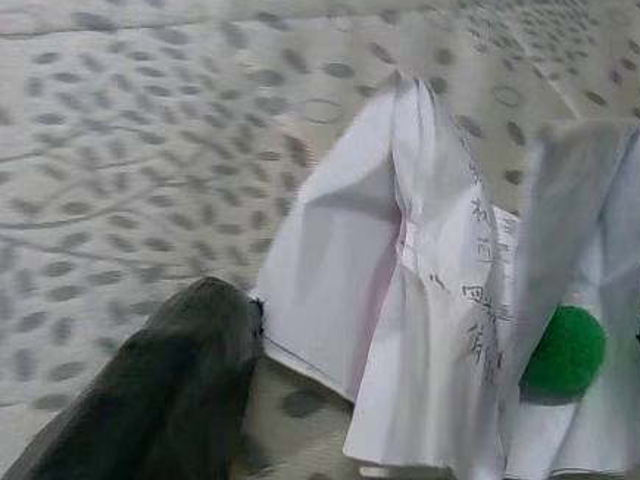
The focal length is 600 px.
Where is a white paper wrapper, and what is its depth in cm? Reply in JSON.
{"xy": [411, 295], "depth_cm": 10.3}
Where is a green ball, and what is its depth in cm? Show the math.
Location: (565, 364)
Edges: (549, 394), (590, 314)
Span in the image = √((590 - 549)² + (394 - 314)²) = 90 px
True span ≈ 1.7 cm
Distance = focal length × true span / span in the image = 600 × 1.7 / 90 = 11.3 cm
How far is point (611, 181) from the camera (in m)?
0.112
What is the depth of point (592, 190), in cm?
11.0
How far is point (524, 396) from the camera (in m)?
0.117
